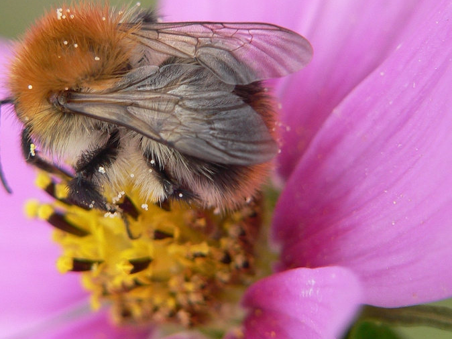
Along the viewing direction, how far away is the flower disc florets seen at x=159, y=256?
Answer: 61 mm.
